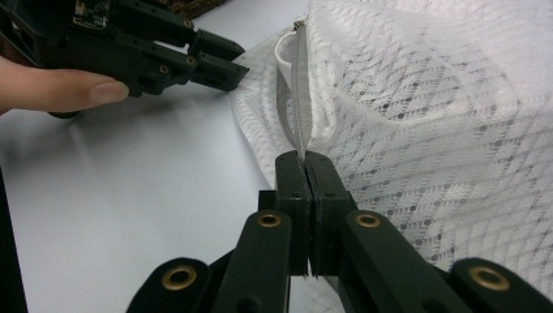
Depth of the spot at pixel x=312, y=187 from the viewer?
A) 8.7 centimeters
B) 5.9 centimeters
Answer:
A) 8.7 centimeters
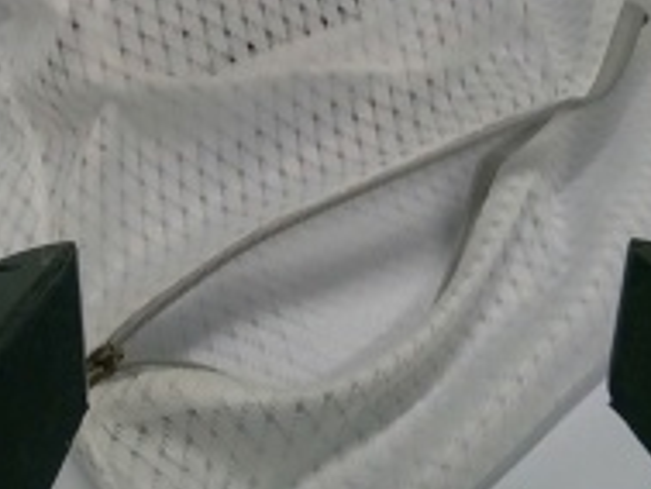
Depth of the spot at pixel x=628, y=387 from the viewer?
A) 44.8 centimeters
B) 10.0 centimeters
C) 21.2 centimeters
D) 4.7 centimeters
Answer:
B) 10.0 centimeters
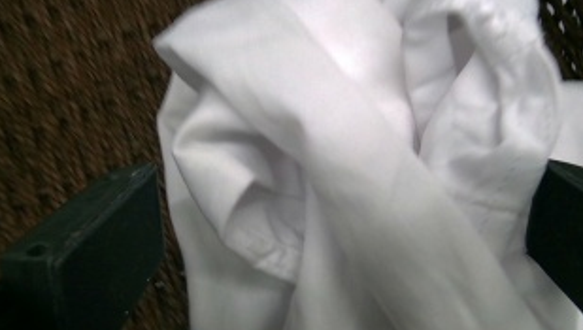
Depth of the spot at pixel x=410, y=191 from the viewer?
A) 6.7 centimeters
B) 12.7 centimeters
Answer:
A) 6.7 centimeters
